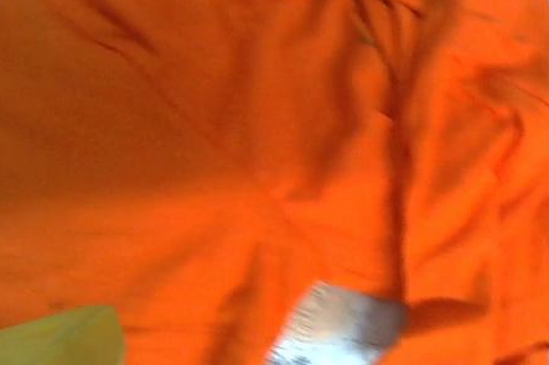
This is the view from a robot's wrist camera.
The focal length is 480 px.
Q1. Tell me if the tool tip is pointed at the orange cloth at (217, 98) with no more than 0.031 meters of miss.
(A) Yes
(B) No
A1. B

